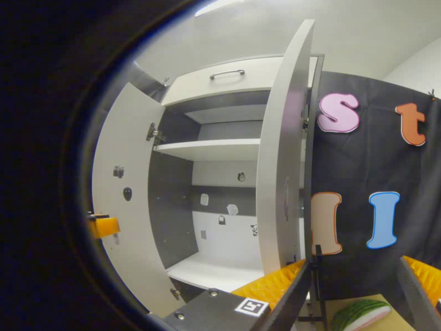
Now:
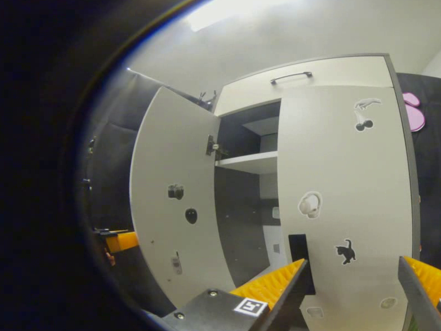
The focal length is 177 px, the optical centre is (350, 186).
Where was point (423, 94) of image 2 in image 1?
[365, 97]
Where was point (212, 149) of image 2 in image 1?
[152, 135]
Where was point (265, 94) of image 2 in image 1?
[202, 88]
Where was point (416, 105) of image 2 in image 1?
[354, 107]
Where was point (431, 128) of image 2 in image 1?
[365, 130]
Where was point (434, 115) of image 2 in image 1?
[371, 119]
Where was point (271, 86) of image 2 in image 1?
[210, 81]
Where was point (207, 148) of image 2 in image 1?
[148, 133]
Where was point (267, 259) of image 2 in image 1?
[196, 244]
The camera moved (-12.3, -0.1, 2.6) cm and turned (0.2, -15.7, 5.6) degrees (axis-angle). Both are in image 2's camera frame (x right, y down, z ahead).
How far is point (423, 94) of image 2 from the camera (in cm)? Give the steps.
In image 1: (365, 97)
Lens distortion: too large to triangulate
Depth by eye ≈ 70.7 cm
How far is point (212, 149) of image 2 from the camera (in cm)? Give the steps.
In image 1: (152, 135)
Lens distortion: too large to triangulate
Depth by eye ≈ 34.0 cm
